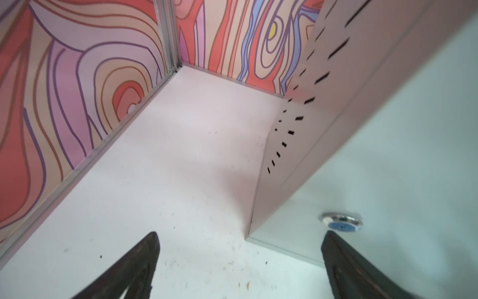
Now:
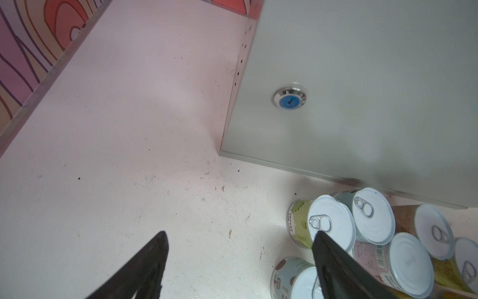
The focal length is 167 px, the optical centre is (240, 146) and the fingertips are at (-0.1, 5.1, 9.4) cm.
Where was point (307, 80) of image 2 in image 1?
[367, 214]
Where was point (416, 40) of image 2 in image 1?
out of view
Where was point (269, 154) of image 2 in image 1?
[303, 250]
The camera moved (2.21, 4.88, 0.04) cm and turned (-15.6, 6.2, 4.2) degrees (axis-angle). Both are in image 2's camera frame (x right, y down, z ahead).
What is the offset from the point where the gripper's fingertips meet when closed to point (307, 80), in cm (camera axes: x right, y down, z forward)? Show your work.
Same point in image 1: (367, 214)
Lens distortion: small, but non-square pixels can throw off triangulation
Estimated depth ≈ 12.2 cm
Right of the camera ≈ 4.9 cm
Down from the camera ≈ -4.5 cm
Offset = (right, down, depth) - fingertips = (4.9, -4.5, 12.2) - (-0.1, 5.1, 9.4) = (5.0, -9.6, 2.8) cm
Is that point where the fingertips would close? no
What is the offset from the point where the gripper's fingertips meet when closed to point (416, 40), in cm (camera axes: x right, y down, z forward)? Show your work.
Same point in image 1: out of view, so can't triangulate
Estimated depth ≈ 8.7 cm
Right of the camera ≈ 9.2 cm
Down from the camera ≈ -5.2 cm
Offset = (right, down, depth) - fingertips = (9.2, -5.2, 8.7) - (-0.1, 5.1, 9.4) = (9.3, -10.3, -0.7) cm
Is that point where the fingertips would close? no
